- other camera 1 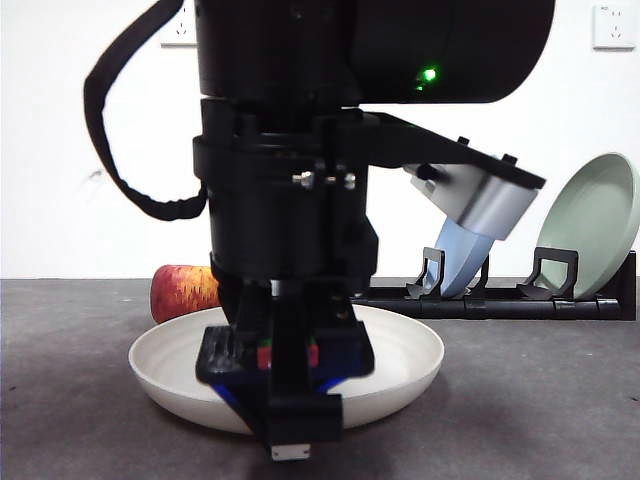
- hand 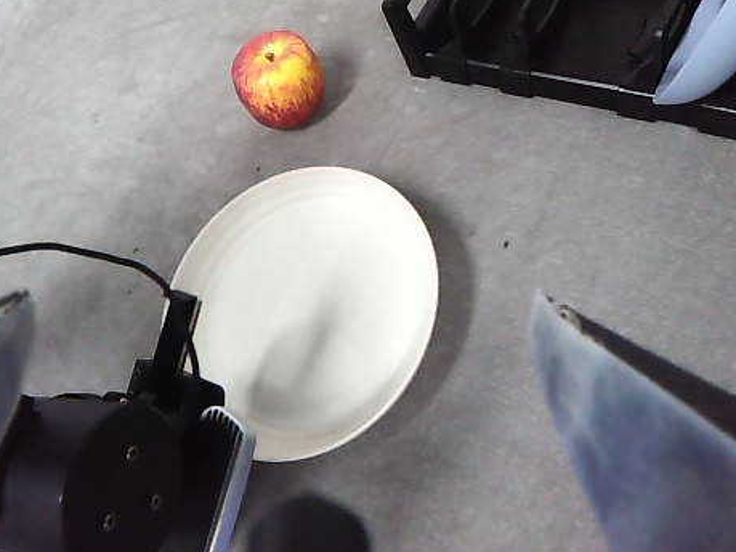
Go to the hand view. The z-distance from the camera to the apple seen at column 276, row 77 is 21.8 inches.
